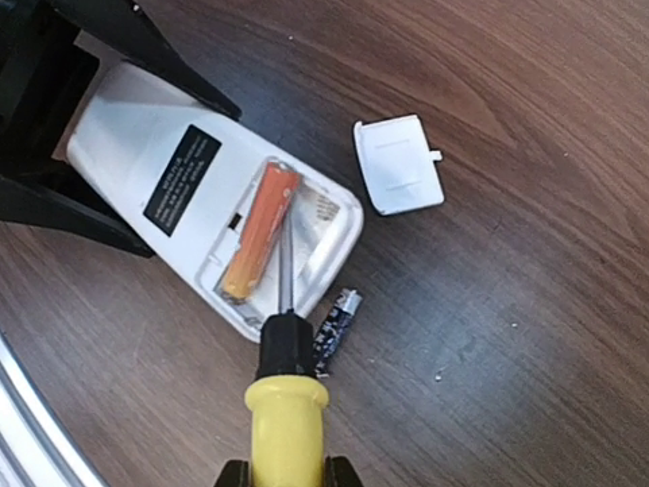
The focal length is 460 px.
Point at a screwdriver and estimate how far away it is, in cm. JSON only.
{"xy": [286, 420], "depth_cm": 8.7}
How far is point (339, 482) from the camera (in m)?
0.08
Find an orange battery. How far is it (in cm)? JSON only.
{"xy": [257, 231], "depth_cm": 13.7}
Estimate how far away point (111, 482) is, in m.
0.20
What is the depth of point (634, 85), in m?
0.20
